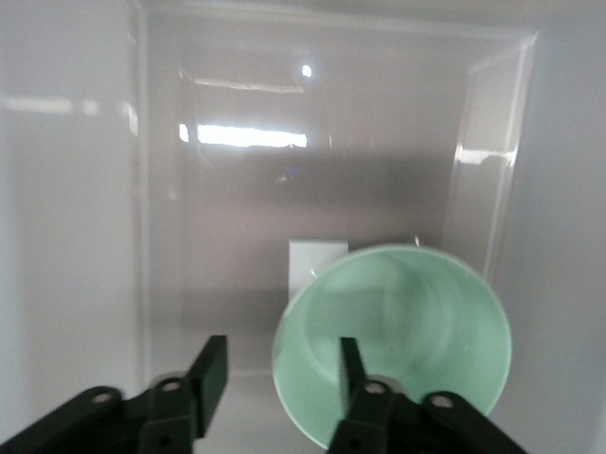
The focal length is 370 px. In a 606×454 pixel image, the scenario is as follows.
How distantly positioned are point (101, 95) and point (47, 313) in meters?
0.14

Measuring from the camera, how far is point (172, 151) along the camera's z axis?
0.697 ft

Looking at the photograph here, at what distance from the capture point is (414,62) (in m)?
0.20

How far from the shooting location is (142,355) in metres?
0.23

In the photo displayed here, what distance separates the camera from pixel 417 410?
0.363 feet

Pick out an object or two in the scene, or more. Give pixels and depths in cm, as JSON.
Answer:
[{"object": "pale green bowl", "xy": [418, 332], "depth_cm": 23.5}]

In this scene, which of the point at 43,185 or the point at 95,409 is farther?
the point at 43,185

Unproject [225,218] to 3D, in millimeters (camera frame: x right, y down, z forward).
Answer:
(-48, -8, 221)

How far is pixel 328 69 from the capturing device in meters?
0.21

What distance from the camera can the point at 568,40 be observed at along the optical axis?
0.671 feet

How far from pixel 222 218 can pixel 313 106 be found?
0.277 feet

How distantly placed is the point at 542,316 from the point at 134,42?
295mm

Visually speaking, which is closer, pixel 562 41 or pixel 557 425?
pixel 562 41

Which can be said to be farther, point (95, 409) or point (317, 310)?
point (317, 310)

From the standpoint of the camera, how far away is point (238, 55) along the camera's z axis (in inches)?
8.03

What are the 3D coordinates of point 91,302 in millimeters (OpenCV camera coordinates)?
(-133, 44, 225)

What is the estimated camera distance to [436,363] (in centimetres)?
22.5

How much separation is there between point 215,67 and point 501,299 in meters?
0.22
